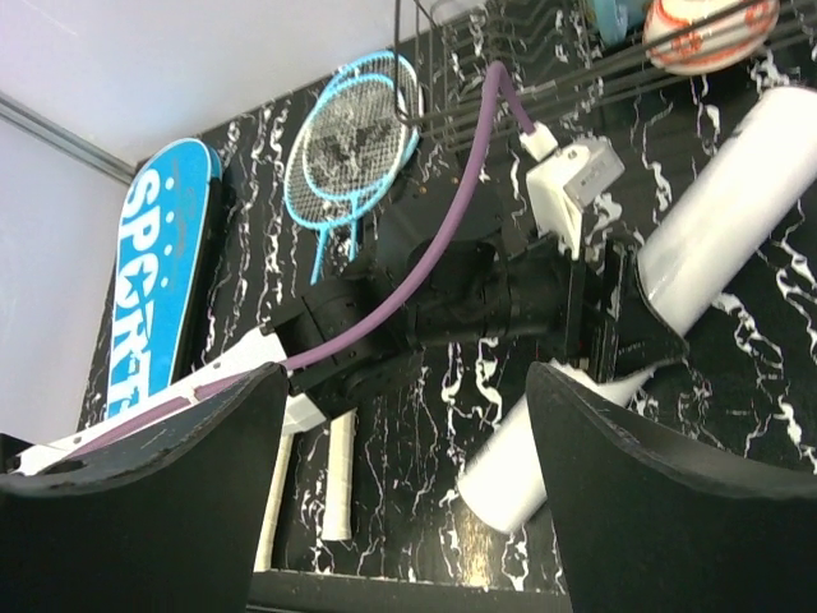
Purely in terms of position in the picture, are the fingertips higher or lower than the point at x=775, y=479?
higher

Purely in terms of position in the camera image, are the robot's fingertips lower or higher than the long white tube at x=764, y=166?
lower

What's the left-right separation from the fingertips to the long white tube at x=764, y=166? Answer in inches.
10.2 in to the right

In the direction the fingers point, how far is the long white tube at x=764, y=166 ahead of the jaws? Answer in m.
about 0.233 m

